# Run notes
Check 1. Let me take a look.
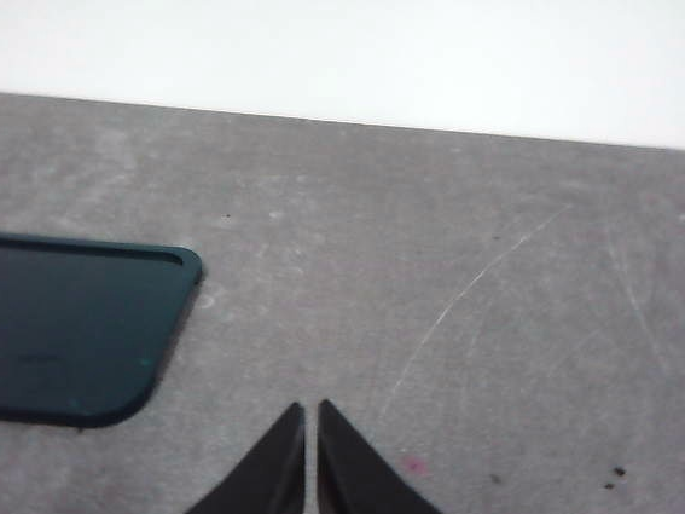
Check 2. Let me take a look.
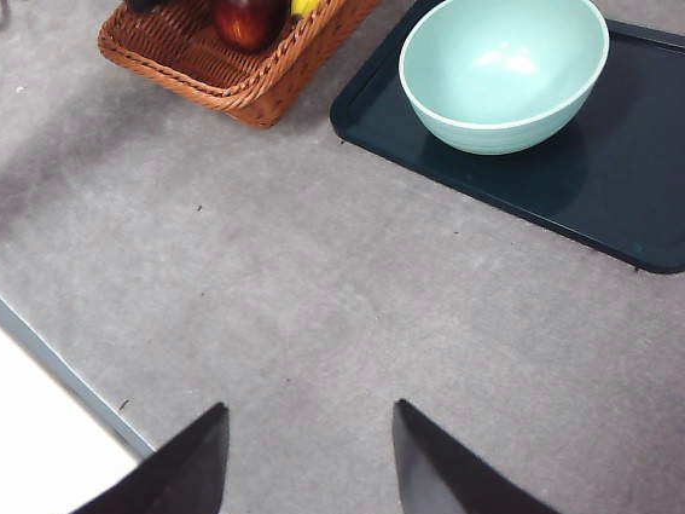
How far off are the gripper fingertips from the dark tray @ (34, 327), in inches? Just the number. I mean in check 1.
9.8

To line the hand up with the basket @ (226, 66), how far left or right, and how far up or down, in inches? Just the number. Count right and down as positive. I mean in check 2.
-2.8, -3.1

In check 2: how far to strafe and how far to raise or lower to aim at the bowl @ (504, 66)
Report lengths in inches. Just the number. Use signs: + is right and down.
5.4, -3.1

